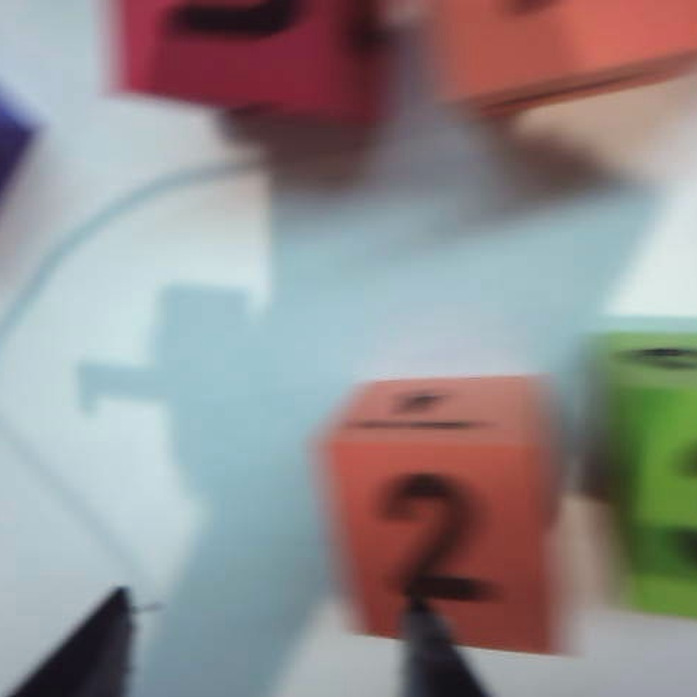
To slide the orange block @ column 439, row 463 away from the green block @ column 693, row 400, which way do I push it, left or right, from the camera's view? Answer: left
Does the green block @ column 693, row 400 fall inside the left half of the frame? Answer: no
